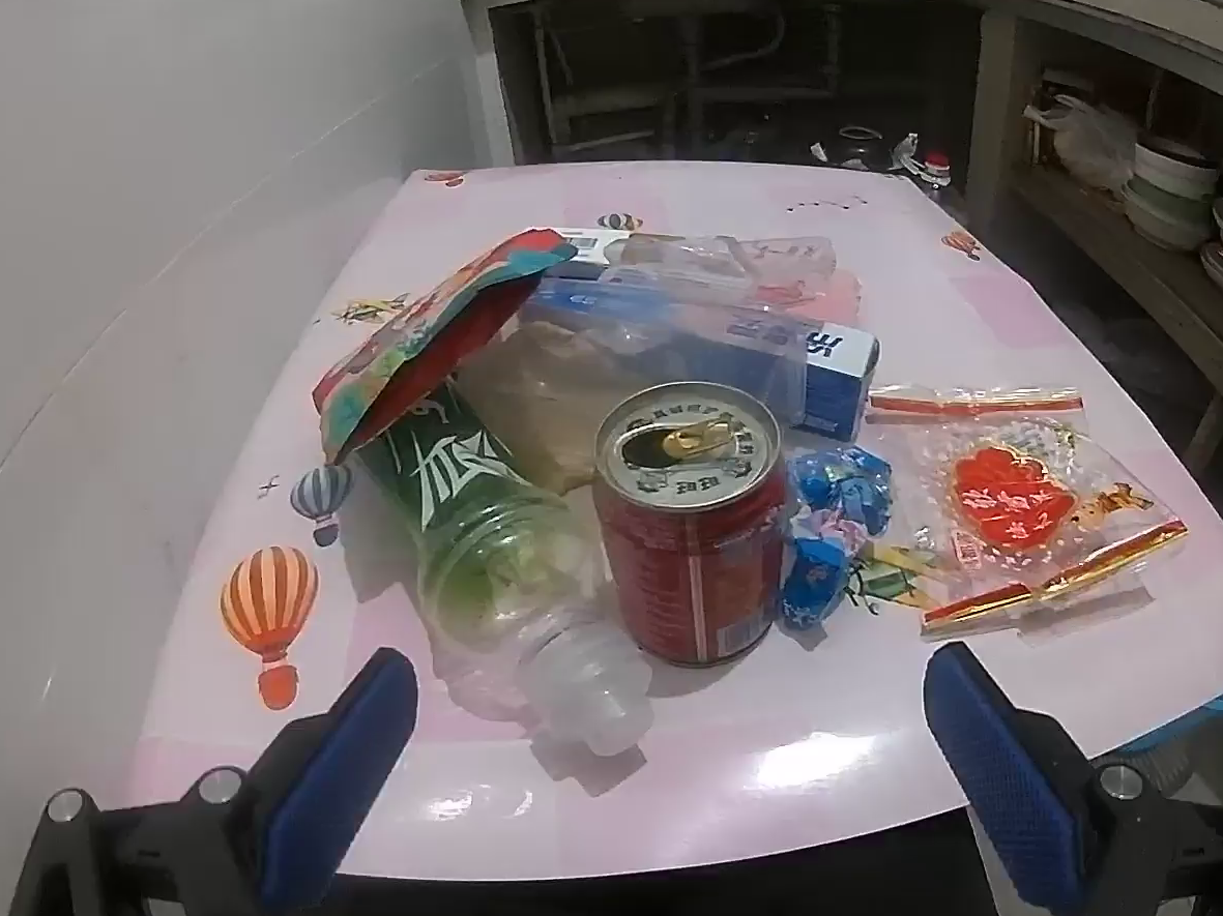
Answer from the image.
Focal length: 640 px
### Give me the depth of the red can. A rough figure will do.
175 mm

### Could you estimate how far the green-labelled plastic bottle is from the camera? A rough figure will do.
202 mm

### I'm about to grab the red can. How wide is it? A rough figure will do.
53 mm

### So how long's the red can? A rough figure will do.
97 mm

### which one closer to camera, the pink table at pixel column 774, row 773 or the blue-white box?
the pink table

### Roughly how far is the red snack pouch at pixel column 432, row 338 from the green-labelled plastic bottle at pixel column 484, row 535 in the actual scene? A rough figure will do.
74 mm

